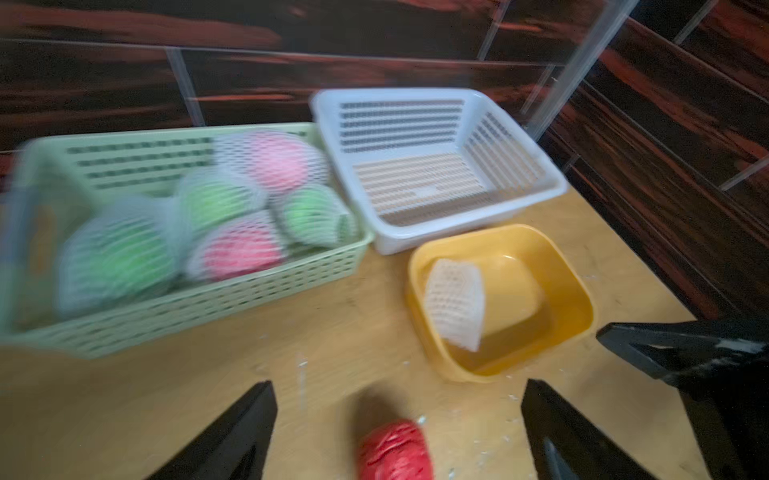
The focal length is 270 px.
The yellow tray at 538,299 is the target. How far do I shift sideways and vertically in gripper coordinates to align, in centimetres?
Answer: right: 21.8 cm; down: 16.8 cm
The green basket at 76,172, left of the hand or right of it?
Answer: left
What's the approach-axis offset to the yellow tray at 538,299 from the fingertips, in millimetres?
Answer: 267 mm
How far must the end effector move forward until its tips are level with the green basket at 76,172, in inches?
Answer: 8.7 in
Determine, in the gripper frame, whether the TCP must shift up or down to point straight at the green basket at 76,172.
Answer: up
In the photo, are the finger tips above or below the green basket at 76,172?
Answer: below
